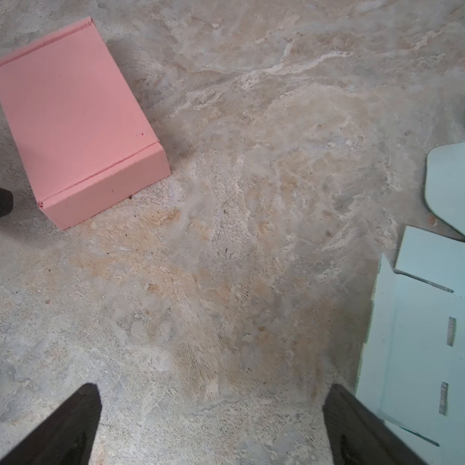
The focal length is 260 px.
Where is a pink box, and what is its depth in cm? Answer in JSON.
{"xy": [92, 154], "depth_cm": 20.7}
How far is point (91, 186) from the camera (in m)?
0.20
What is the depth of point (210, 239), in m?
0.23
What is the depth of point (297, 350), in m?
0.20
